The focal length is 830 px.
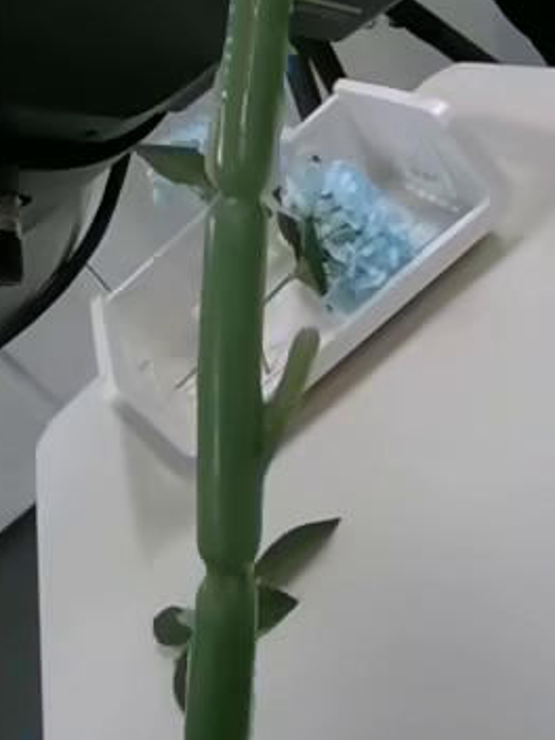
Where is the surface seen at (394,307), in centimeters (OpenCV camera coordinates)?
(9.5, -5.2, 67.8)

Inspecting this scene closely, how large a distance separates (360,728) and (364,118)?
582 mm

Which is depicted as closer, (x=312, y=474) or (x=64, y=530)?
(x=312, y=474)

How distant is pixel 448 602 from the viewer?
477 millimetres

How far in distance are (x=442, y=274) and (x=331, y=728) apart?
1.256ft

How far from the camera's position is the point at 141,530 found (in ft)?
2.433

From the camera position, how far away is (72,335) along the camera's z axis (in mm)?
2481

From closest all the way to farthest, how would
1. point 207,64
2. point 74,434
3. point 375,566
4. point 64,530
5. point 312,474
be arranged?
point 207,64 < point 375,566 < point 312,474 < point 64,530 < point 74,434

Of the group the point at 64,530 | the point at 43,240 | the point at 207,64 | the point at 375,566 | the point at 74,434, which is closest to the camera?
the point at 207,64

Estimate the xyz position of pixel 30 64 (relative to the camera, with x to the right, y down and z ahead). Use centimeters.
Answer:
(-4.5, -5.6, 14.6)

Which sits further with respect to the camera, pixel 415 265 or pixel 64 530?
pixel 64 530

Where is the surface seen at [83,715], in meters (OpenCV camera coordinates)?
(-0.142, 0.250, 0.618)

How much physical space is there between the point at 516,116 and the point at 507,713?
0.605 m

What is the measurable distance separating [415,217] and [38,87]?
671mm

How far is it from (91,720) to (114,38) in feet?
1.864

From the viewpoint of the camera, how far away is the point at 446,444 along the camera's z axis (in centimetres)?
56.4

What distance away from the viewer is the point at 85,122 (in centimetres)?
17.3

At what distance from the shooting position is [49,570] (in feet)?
2.626

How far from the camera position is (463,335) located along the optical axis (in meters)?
0.633

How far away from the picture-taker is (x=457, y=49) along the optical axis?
119.3cm

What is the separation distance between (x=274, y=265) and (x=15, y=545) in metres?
2.136

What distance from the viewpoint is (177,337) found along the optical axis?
92.4cm

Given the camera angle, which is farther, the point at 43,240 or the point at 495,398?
the point at 495,398
